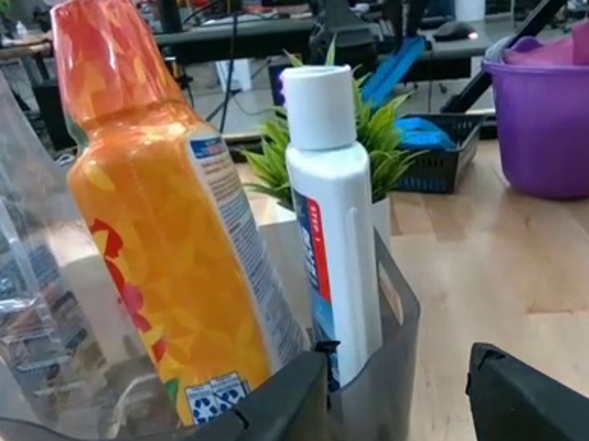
Physically, the small white bottle at pixel (326, 152) is about 0.12 m in length.
The small white bottle at pixel (326, 152) lies at roughly 0.19 m from the camera.
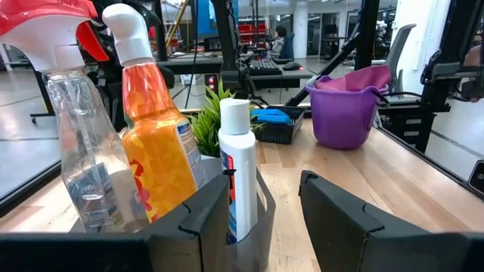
The round cap at pixel (234, 106) lies at roughly 0.21 m from the camera.
